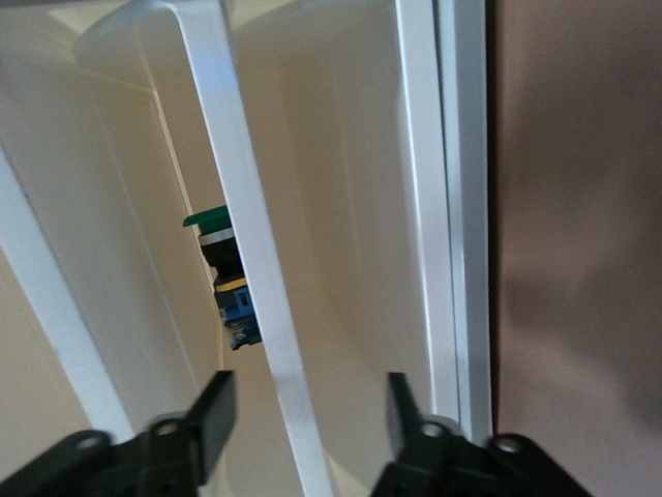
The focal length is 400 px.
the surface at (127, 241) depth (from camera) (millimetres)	199
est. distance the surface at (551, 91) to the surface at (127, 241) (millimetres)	190
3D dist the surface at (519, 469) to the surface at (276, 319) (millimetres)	81
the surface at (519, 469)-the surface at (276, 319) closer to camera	surface at (519, 469)
